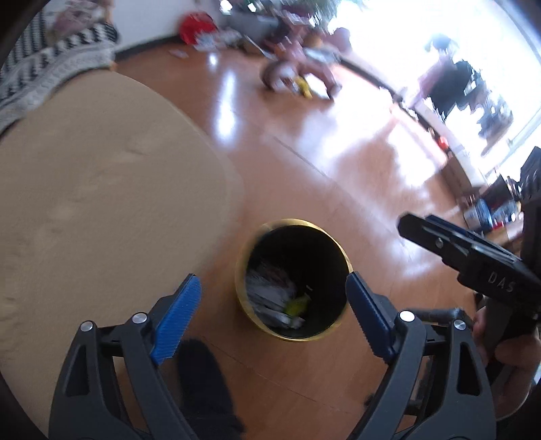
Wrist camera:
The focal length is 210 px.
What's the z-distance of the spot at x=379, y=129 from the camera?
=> 139.7 centimetres
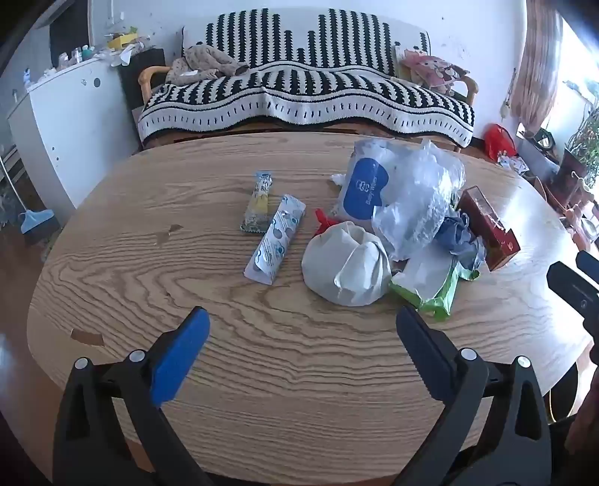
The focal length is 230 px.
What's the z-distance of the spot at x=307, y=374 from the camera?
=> 16.2 centimetres
